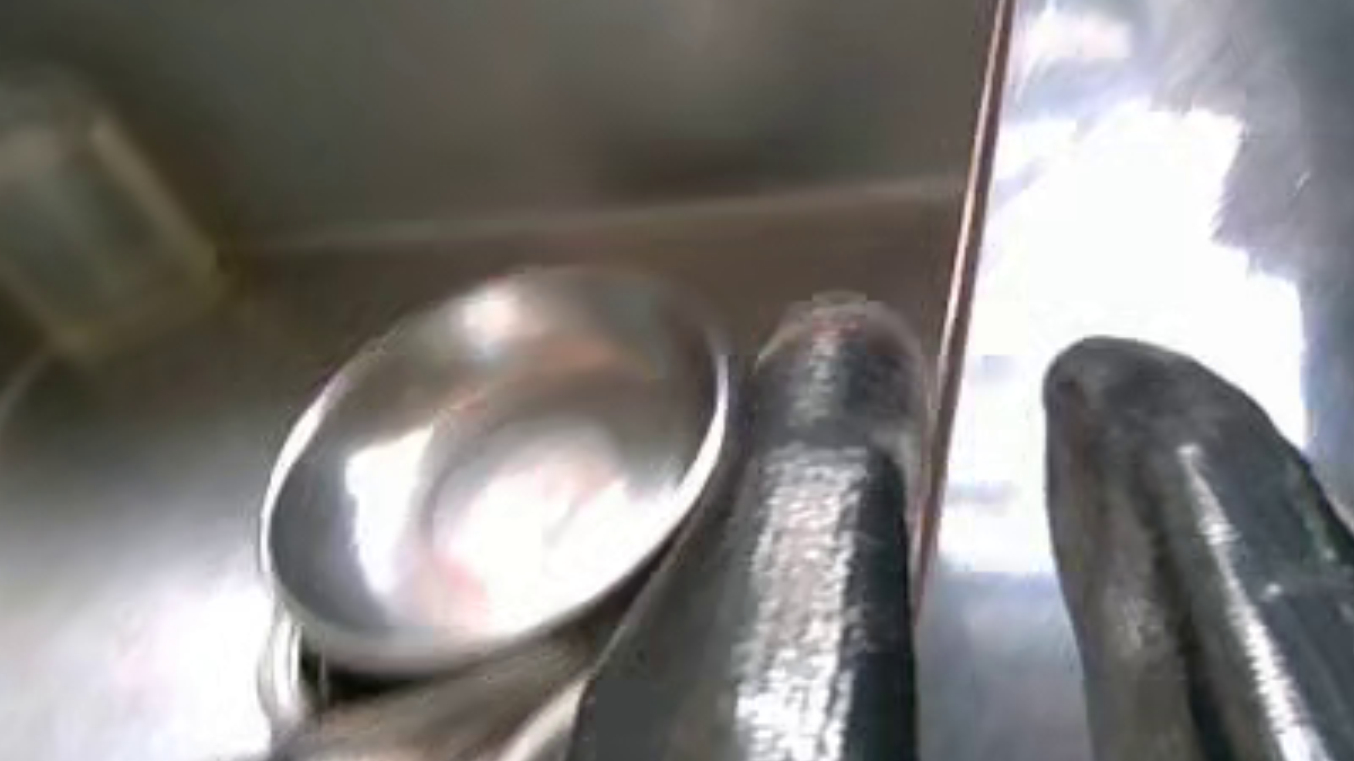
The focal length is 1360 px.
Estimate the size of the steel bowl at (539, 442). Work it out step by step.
Real size ~ 17.8 cm
Opposite edges: (279, 596), (719, 337)
Size in the image = sqrt((719 - 279)**2 + (596 - 337)**2) = 511 px
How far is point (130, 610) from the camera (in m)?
0.518
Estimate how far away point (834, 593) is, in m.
0.066
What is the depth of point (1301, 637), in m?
0.063
